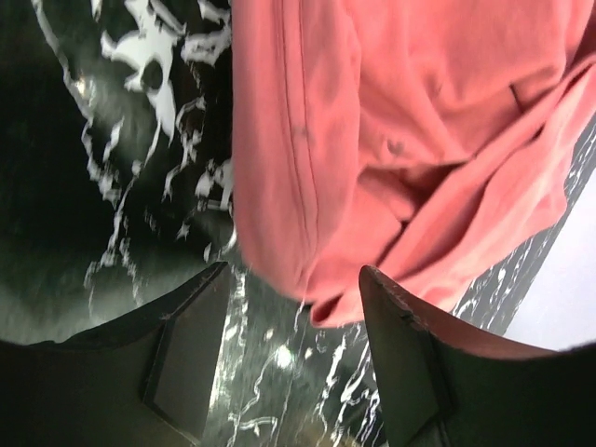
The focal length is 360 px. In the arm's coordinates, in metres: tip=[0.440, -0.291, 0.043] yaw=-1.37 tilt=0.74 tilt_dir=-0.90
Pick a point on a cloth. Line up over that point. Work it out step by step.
Cloth: at (406, 130)
Where the gripper would land: (294, 273)
Offset right in the image ~ 0.059 m
Offset up in the image ~ 0.049 m
Image right, in the arm's axes = (cos(yaw), sin(yaw)) = (cos(-1.37), sin(-1.37)) = (0.199, -0.980)
Image up, in the arm's axes = (-sin(yaw), cos(yaw)) = (0.980, 0.199)
Move = offset right * image right + offset up * image up = 0.059 * (0.199, -0.980) + 0.049 * (0.980, 0.199) = (0.060, -0.048) m
Target = tip + move = (0.440, -0.291) + (0.060, -0.048) = (0.500, -0.339) m
Distance to move = sqrt(0.060**2 + (-0.048)**2) = 0.077 m
Already lined up (within 0.02 m)? 0.077 >= 0.02, so no
